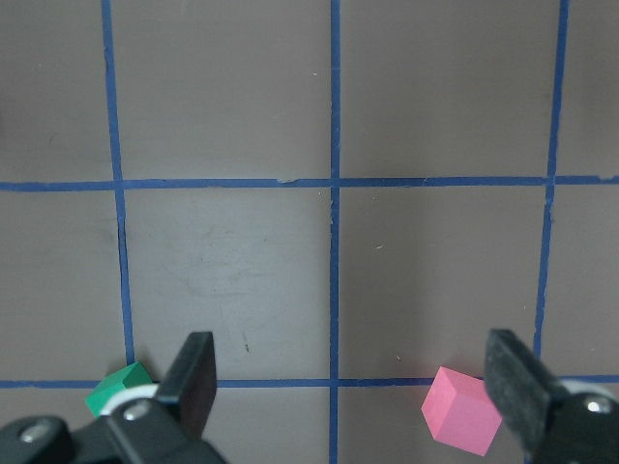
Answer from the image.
Input: With the camera held level facing south, which way from centre lies the green cube @ (x=132, y=376), west or east?
Output: east
Input: If you cut the picture in two and binned the half with the pink cube @ (x=462, y=418), which half, right or left, did you bin?
Output: right
Input: Would the green cube @ (x=132, y=376) survive a crop that discards the right half of the image?
Output: yes
Input: Which side of the pink cube @ (x=462, y=418) would you tap to send it away from the middle of the picture, right or left?
Output: left
